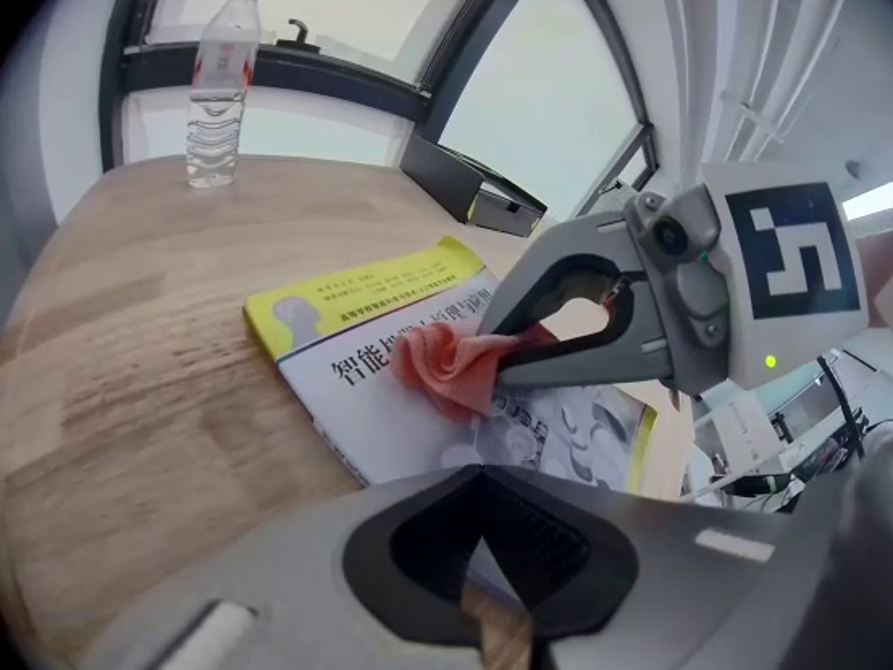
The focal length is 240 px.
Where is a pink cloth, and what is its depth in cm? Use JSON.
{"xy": [444, 362], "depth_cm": 12.2}
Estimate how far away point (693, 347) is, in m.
0.096
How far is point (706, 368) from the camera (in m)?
0.093
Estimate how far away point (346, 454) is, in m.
0.089
